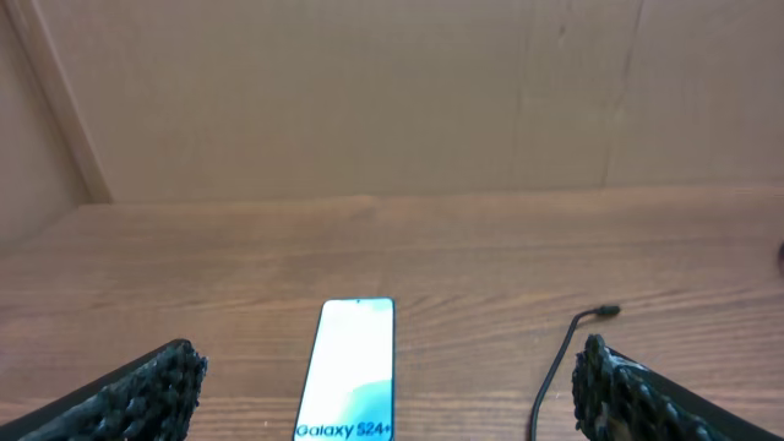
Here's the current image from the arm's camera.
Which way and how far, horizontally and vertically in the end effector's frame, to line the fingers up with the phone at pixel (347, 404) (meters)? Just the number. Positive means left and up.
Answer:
(0.035, -0.193)
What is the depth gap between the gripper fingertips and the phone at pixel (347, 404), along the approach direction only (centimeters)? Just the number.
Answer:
14.4
